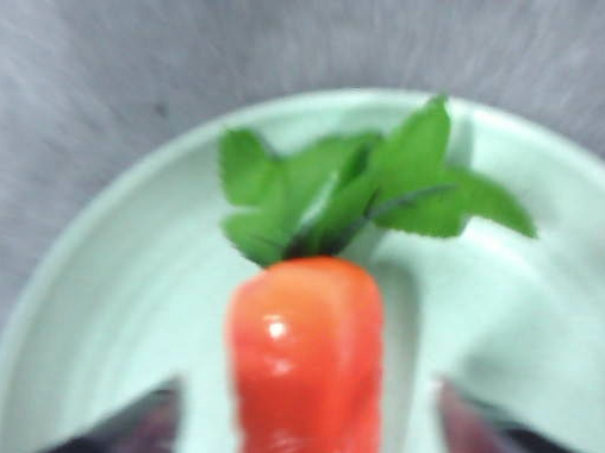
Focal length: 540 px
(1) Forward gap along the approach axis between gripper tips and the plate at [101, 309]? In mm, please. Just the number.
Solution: 46
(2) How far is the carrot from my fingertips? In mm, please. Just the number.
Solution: 14
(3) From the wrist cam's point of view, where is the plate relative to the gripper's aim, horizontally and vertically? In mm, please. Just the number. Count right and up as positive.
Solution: -69, 1
